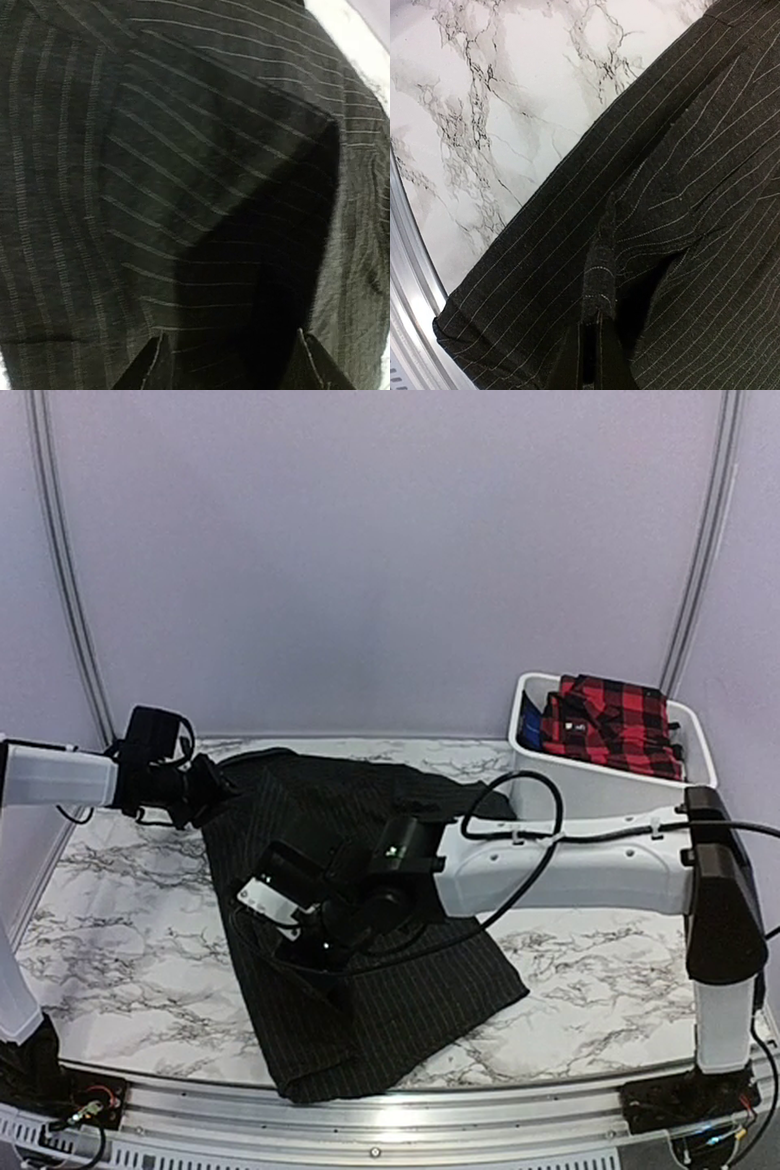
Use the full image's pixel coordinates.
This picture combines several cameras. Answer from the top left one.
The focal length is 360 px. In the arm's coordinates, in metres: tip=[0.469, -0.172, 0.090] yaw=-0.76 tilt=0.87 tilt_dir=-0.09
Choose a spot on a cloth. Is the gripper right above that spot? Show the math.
Cloth: at (150, 117)
Going straight down, the gripper lands at: (123, 297)
Gap right in the image ≈ 0.014 m
Gap up in the image ≈ 0.081 m
Image right, in the arm's axes = (cos(yaw), sin(yaw)) = (cos(-0.76), sin(-0.76)) = (0.725, -0.689)
Image up, in the arm's axes = (-sin(yaw), cos(yaw)) = (0.689, 0.725)
Move = gap right × image right + gap up × image up = 0.014 × (0.725, -0.689) + 0.081 × (0.689, 0.725) = (0.066, 0.049) m
Target = tip + move = (0.469, -0.172) + (0.066, 0.049) = (0.535, -0.123) m
Length of the move = √(0.066² + 0.049²) = 0.082 m
Lined up (within 0.02 m)? 0.082 ≥ 0.02, so no
